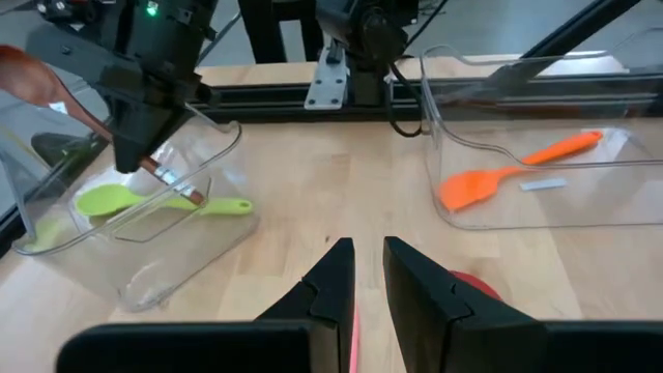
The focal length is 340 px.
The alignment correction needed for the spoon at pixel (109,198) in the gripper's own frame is 25.7 centimeters to the left and 7.7 centimeters down.
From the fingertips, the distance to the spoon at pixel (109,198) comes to 36.2 centimeters.
